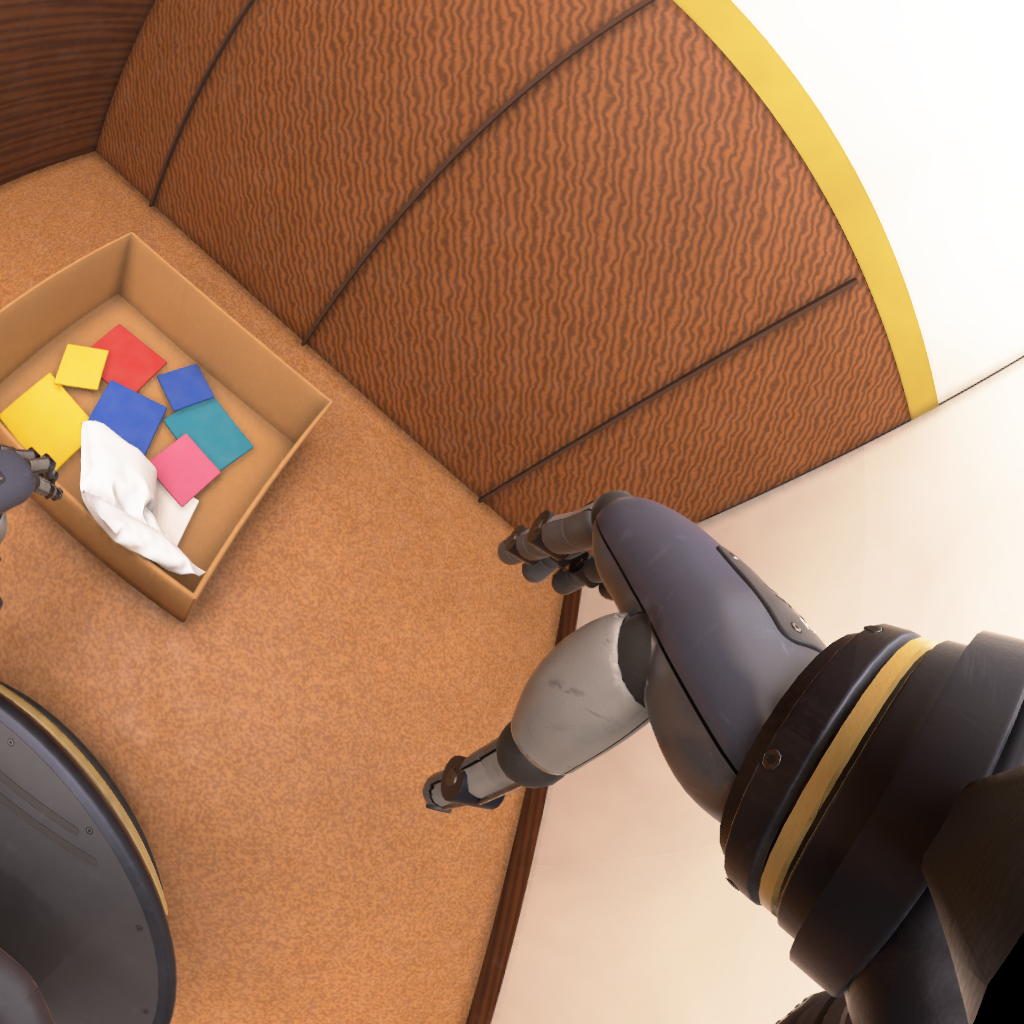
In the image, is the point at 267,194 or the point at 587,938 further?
the point at 267,194

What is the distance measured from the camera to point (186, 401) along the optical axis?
0.712m

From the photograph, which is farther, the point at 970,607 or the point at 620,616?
the point at 970,607

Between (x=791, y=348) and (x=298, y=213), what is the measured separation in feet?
3.637

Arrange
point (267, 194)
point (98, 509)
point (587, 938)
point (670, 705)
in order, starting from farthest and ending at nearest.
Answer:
point (267, 194)
point (587, 938)
point (98, 509)
point (670, 705)

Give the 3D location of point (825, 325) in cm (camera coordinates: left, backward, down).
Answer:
(-64.4, -71.3, -38.3)

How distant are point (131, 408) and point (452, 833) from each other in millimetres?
1065

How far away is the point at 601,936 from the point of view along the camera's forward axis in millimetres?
567

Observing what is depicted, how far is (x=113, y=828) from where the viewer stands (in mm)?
246

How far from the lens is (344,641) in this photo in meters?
0.816

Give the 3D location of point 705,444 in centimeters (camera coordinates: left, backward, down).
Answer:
(-45.8, -99.1, -16.0)

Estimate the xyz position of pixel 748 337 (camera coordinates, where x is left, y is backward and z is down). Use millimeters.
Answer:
(-483, -786, -357)

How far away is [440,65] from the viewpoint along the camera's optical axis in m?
0.523

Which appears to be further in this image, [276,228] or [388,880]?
[276,228]

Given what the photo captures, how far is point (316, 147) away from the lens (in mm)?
658

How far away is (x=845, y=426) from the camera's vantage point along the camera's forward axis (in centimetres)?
84.9

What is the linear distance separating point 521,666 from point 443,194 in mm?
1114

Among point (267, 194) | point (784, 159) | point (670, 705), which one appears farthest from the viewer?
point (267, 194)

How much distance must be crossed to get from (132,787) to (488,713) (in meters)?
0.778

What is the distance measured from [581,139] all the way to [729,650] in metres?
0.865

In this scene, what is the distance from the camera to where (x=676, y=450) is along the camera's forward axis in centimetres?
102.3

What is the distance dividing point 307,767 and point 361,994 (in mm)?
497

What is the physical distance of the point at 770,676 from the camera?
6.7cm
